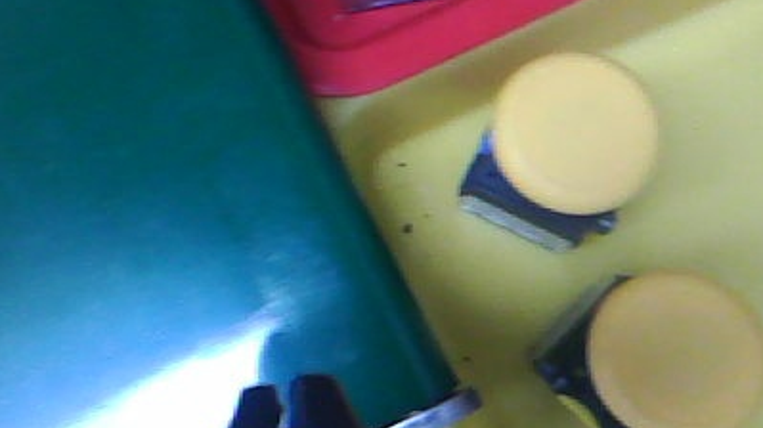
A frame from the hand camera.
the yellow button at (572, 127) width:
3.6 cm
